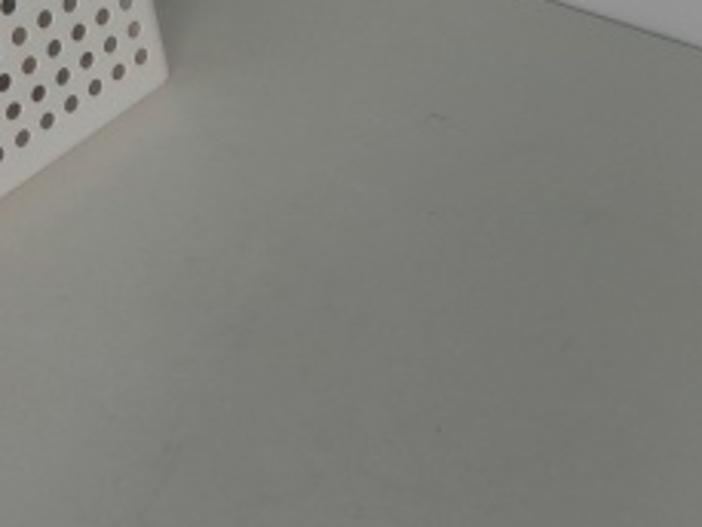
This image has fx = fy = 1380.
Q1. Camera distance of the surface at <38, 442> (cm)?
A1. 56.1

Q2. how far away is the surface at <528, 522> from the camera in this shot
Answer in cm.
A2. 49.4

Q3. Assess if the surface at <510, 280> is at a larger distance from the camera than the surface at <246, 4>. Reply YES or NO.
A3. NO

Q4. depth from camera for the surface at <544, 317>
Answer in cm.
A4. 57.5

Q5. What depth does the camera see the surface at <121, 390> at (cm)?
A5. 57.6

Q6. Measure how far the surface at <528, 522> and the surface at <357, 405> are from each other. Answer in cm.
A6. 9.2

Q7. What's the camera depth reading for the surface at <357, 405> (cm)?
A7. 55.1

